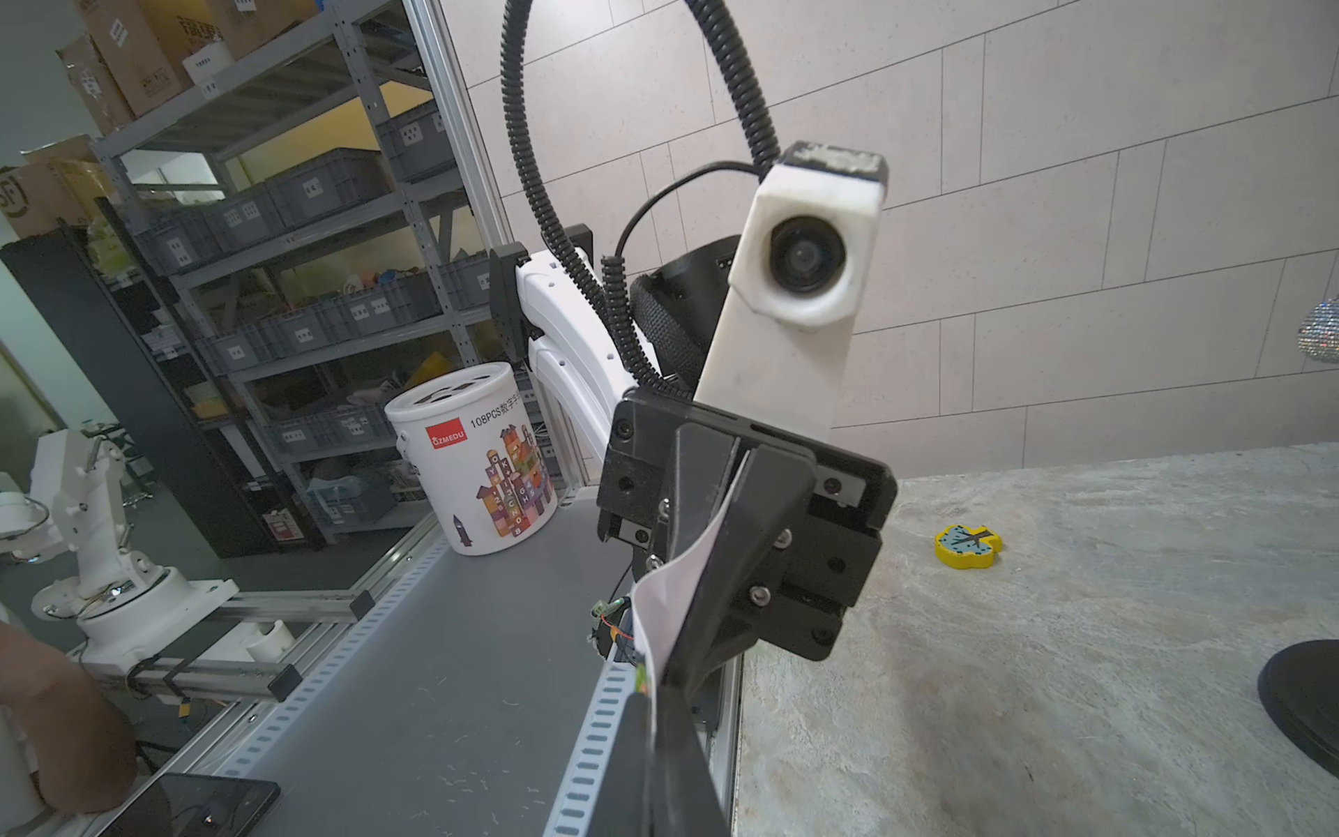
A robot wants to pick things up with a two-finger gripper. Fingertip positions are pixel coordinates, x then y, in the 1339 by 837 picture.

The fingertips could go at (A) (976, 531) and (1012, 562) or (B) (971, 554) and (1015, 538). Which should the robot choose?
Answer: A

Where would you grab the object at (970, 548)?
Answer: [[923, 545], [1015, 557]]

